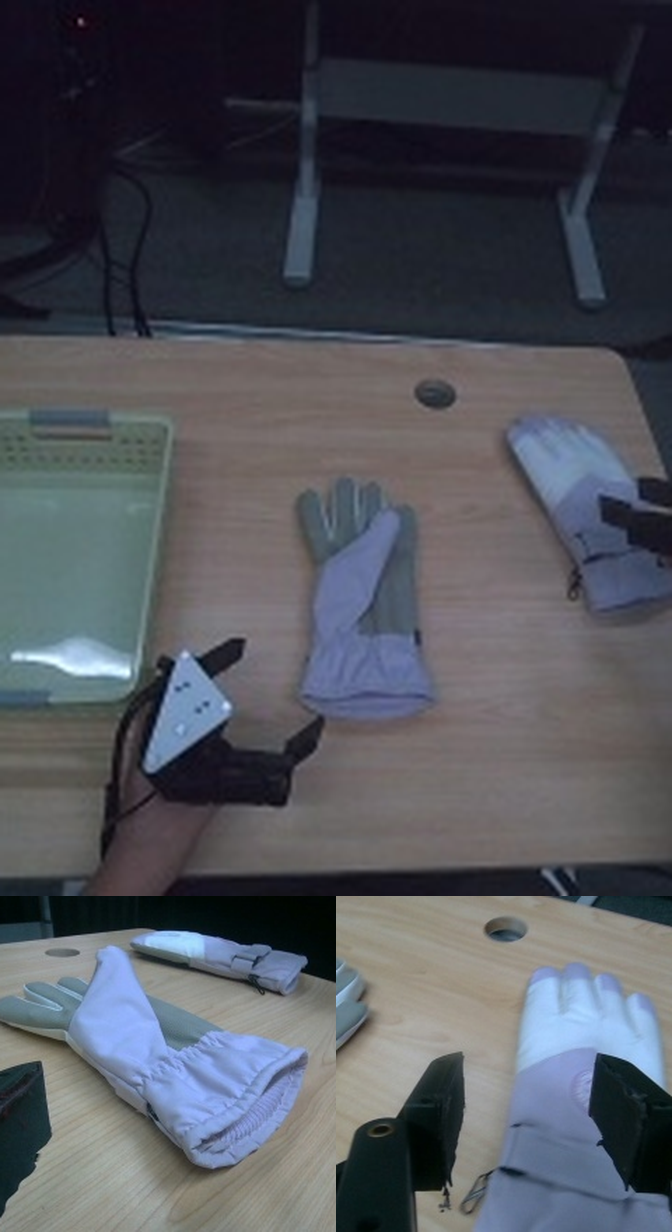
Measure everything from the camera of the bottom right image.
Query: Please determine whether point (569,948) is closer to the camera than the cuff at (566,1175).
a. Yes
b. No
Result: b
Query: Point (366,974) or point (538,987), farther from camera?
a. point (538,987)
b. point (366,974)
Result: b
Query: I'm wondering how far point (445,941) is from the cuff at (566,1175).
a. 538 mm
b. 281 mm
Result: b
Query: What's the range from the camera to point (445,941)?
a. 718 mm
b. 339 mm
c. 160 mm
d. 76 mm
Result: b
Query: Point (523,1185) is how far from the camera?
a. 323 mm
b. 89 mm
c. 617 mm
d. 169 mm
Result: d
